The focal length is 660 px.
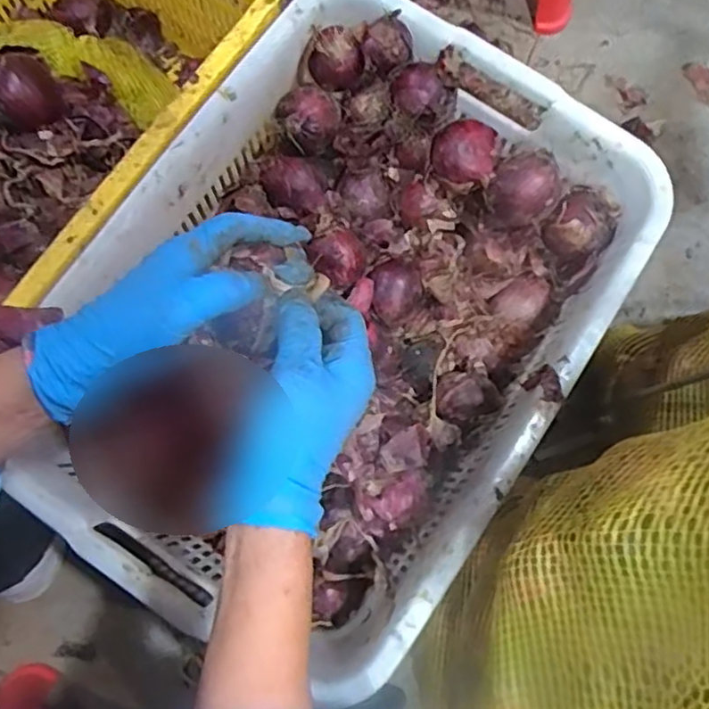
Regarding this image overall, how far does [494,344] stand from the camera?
0.74 meters

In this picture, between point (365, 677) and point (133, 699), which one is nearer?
point (365, 677)

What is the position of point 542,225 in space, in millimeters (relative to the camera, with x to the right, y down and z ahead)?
(202, -139, 708)

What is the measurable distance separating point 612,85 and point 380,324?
0.58 metres

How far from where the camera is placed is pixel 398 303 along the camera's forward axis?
75.1cm

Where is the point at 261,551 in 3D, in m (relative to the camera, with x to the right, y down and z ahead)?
(-0.048, 0.101, 0.341)

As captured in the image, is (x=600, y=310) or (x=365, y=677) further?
(x=600, y=310)

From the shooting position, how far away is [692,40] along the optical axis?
3.406 feet

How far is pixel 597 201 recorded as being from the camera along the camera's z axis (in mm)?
681

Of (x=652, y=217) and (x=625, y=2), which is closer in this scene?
(x=652, y=217)

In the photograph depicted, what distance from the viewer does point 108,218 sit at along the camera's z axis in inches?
24.41

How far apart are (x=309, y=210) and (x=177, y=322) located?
16.63 inches

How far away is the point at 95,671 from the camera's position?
810 mm

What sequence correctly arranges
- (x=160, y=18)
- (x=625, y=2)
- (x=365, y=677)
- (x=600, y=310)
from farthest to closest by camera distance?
(x=625, y=2)
(x=160, y=18)
(x=600, y=310)
(x=365, y=677)

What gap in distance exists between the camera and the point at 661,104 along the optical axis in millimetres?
1009

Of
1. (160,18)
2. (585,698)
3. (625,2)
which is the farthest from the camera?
(625,2)

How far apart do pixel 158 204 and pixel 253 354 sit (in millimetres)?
279

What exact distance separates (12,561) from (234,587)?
17.69 inches

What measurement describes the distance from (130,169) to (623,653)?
0.56 metres

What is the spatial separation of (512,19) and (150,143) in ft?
2.29

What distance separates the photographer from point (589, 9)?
1035 mm

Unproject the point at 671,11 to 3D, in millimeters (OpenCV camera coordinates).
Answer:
(504, -545, 1048)

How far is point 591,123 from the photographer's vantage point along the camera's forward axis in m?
0.66
